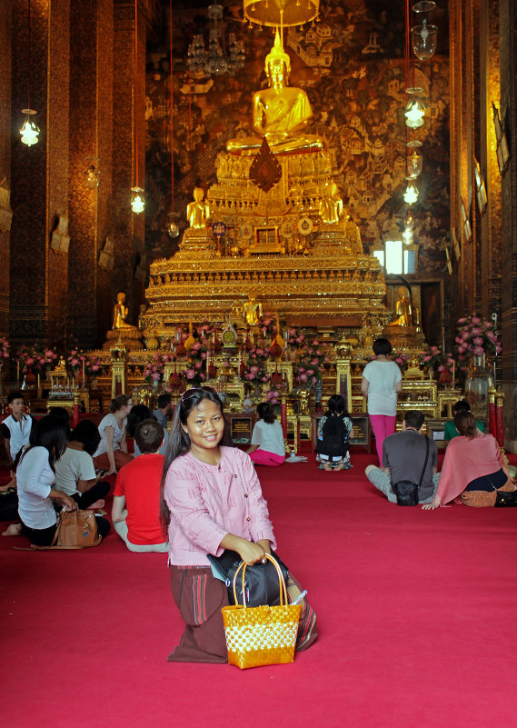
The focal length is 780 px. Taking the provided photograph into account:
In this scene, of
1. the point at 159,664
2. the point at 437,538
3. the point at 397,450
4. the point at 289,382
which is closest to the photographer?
the point at 159,664

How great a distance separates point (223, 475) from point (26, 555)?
1.81m

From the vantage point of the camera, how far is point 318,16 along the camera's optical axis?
1816 centimetres

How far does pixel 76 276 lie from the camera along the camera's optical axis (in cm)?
1482

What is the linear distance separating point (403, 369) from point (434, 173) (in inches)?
287

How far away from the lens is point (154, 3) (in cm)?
1811

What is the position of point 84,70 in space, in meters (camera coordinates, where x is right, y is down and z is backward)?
(-3.35, -5.67, -15.03)

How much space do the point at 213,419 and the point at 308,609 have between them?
737mm

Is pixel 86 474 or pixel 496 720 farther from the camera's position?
pixel 86 474

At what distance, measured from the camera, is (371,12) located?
18.1 m

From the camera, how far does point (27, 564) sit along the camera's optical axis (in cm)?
391

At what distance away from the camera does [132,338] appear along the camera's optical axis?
13.8 metres

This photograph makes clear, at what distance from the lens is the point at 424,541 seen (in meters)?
4.30

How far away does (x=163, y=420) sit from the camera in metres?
7.46

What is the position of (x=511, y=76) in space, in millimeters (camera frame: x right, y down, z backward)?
(2812, -3196, -8664)

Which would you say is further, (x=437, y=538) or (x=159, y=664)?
(x=437, y=538)

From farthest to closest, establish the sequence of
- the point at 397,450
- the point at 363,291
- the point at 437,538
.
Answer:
the point at 363,291, the point at 397,450, the point at 437,538

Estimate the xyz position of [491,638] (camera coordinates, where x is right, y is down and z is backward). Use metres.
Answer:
(0.82, 0.97, -2.74)

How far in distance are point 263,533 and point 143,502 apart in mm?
1481

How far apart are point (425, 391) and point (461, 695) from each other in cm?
806

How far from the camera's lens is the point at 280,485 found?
6.46 metres

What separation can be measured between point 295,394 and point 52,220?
5.38 metres

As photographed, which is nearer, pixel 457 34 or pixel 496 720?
pixel 496 720
